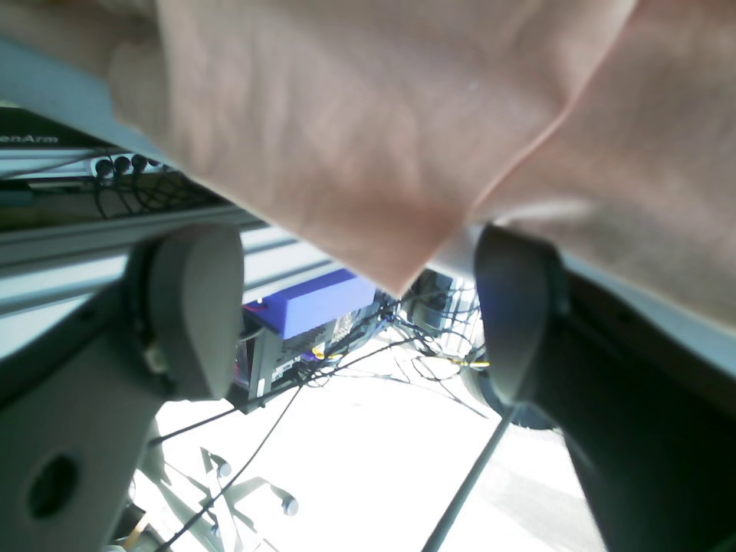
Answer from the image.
The 3D distance between the spot at (x=26, y=327) and the blue box at (x=318, y=299) comes to 8.8in.
The 3D distance between the spot at (x=324, y=301) and the spot at (x=590, y=326) comes to 13.5in.
The 3D distance between the spot at (x=130, y=229) and the spot at (x=123, y=174) comes to 38.6in.
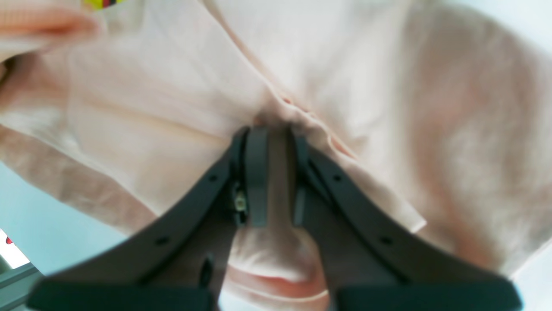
The 3D distance between the spot at (x=227, y=16) and the spot at (x=105, y=143) comes to 4.0in.
The 3D distance between the spot at (x=257, y=149) and the spot at (x=488, y=100) comes to 3.9in.
The 3D distance between the spot at (x=200, y=56) and the spot at (x=200, y=41) comes to 0.3in.
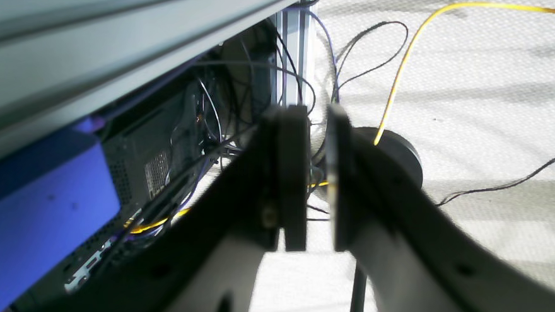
The 3D distance between the spot at (x=494, y=57) and the metal rail at (x=100, y=14) comes to 22.7in.
The 3D distance between the spot at (x=295, y=79) and the spot at (x=405, y=62) comes to 7.7in.
The 3D distance between the spot at (x=374, y=155) and the spot at (x=478, y=79) comes to 22.7in.
